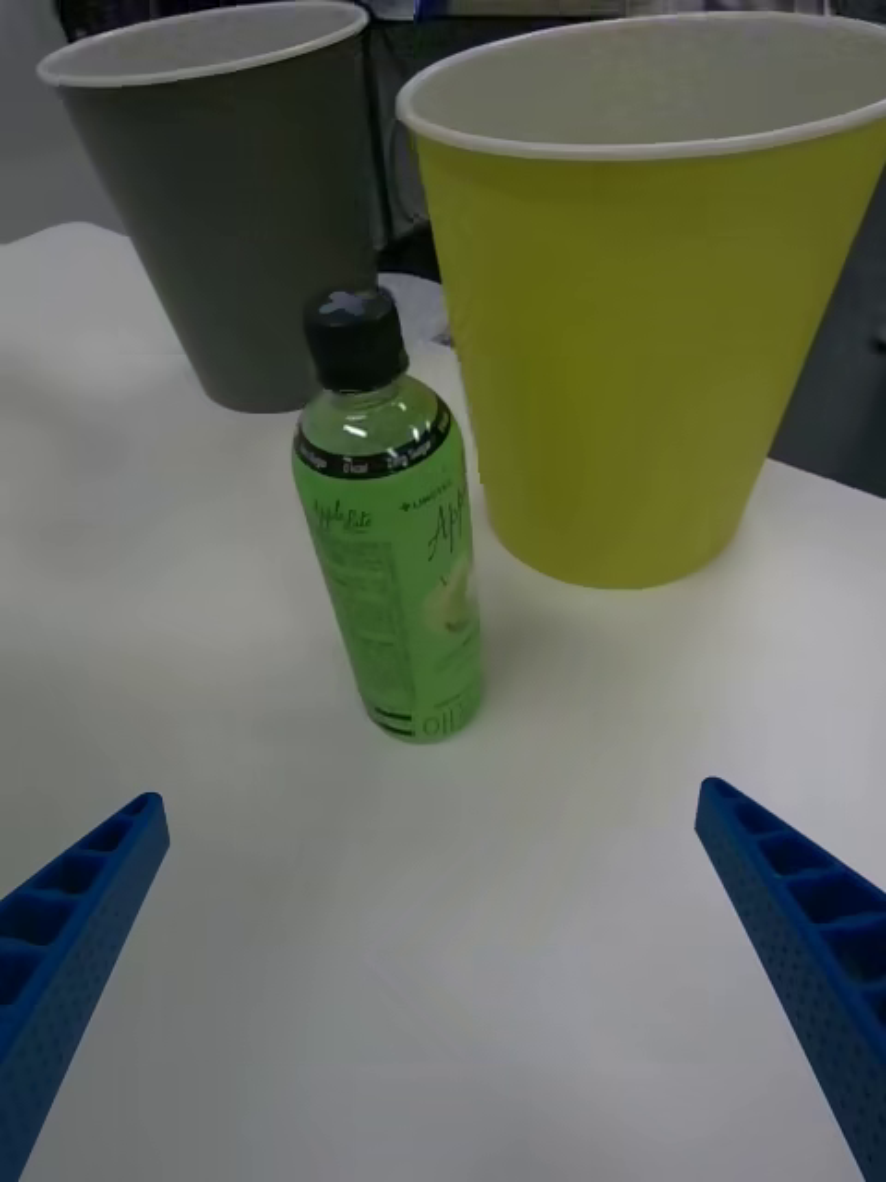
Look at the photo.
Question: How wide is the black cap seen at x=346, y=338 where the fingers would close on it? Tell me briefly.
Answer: roughly 2.8 cm

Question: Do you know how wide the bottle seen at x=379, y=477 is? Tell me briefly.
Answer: Looks like 5.8 cm.

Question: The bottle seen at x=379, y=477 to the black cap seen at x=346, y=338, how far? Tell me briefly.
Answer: Approximately 4.4 cm.

